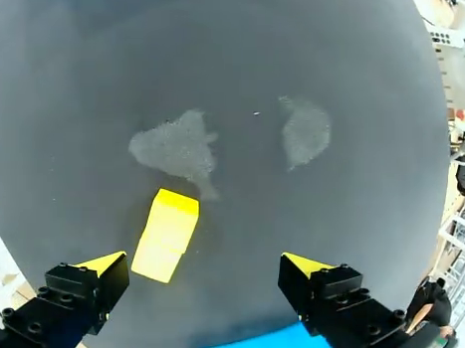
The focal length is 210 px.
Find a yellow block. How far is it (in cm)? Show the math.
Position in the image: (174, 214)
Endpoints: (144, 229), (187, 244)
Size in the image = √((187 - 144)² + (244 - 229)²) = 46 px
Real size ≈ 3.1 cm
Distance from the camera = focal length · real size / size in the image = 210 · 3.1 / 46 = 14.2 cm
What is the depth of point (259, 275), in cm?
18.0
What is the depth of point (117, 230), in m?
0.163
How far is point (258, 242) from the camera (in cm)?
17.1
